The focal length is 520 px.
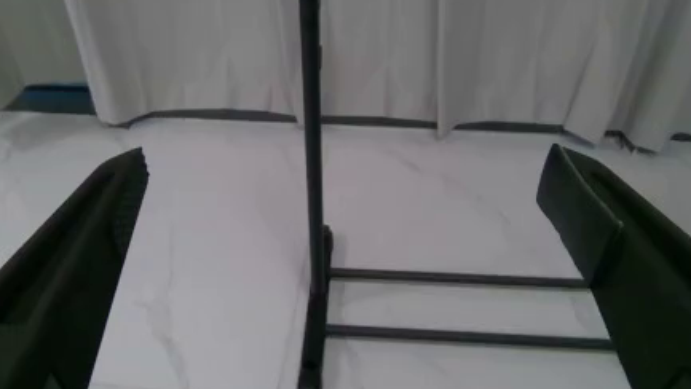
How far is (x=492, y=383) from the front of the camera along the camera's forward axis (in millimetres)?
880

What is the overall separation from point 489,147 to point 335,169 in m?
0.44

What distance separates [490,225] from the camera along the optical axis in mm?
1203

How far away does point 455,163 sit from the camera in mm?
1397

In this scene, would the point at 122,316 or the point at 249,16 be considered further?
the point at 249,16

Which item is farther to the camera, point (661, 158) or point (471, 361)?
point (661, 158)

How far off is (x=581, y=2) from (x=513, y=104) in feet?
1.00

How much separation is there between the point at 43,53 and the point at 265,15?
2.149 feet

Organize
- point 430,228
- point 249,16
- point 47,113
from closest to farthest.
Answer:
point 430,228, point 249,16, point 47,113

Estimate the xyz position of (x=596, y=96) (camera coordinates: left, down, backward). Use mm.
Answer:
(-652, -258, -1404)

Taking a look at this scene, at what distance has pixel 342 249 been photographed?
1.13m

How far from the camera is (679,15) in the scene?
1254 millimetres

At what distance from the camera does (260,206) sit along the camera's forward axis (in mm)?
1226

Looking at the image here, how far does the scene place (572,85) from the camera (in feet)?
4.74

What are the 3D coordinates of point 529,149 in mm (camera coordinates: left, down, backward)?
(-495, -125, -1453)

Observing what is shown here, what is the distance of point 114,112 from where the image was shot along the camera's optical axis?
141.9 cm

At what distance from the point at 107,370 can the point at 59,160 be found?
2.377 ft

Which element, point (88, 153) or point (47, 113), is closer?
point (88, 153)

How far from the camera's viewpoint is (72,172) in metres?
1.30

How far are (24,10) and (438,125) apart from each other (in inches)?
46.74

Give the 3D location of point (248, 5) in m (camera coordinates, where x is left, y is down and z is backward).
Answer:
(0.255, -0.495, -1.329)

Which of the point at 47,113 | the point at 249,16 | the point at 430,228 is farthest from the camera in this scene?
the point at 47,113

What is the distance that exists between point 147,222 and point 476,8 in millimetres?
949
